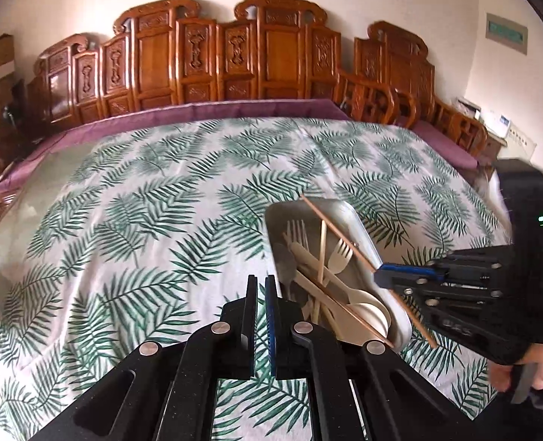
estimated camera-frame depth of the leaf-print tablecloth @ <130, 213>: 34 centimetres
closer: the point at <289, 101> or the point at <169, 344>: The point at <169, 344>
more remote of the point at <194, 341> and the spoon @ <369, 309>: The spoon @ <369, 309>
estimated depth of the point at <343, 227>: 31 centimetres
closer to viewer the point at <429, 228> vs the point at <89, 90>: The point at <429, 228>
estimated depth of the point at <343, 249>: 29 centimetres
